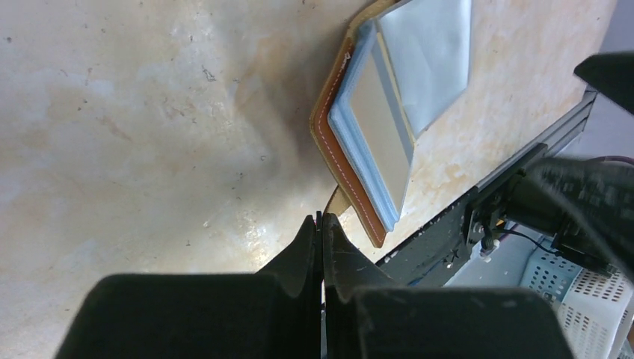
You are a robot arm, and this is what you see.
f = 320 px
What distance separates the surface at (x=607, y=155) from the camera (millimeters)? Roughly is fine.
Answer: ~549 millimetres
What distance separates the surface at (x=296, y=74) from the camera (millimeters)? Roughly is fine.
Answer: ~152 millimetres
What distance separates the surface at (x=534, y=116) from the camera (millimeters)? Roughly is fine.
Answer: ~397 millimetres
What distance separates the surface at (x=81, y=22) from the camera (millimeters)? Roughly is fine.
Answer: ~96 millimetres
